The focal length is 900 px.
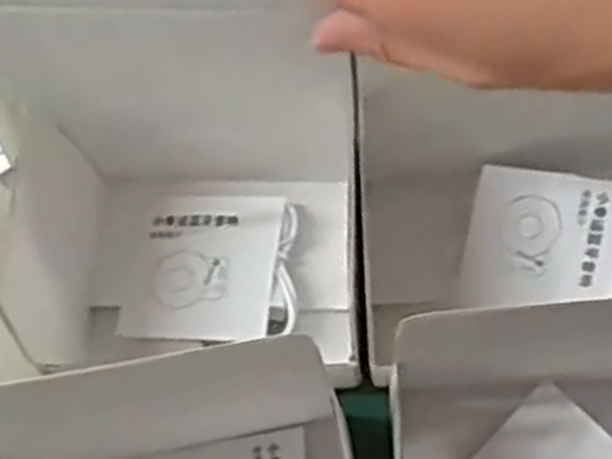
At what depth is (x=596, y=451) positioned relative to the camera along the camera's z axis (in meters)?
0.41

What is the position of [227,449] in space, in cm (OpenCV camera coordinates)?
(-3.9, 11.0, 45.4)

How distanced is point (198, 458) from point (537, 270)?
0.637 ft

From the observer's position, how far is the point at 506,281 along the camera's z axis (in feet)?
1.48

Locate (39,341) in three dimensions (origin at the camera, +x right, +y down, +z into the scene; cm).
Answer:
(-11.9, 5.1, 42.0)

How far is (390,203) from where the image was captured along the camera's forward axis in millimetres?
481

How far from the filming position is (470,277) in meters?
0.46

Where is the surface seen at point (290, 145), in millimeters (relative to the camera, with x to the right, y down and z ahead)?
(-7, -41, 447)

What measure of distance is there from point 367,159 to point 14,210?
17.9 cm

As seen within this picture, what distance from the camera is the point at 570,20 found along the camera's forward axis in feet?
0.91

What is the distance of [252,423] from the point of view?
454 mm

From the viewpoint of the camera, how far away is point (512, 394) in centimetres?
45.3

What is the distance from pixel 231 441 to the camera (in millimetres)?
455

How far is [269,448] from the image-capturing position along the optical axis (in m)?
0.45
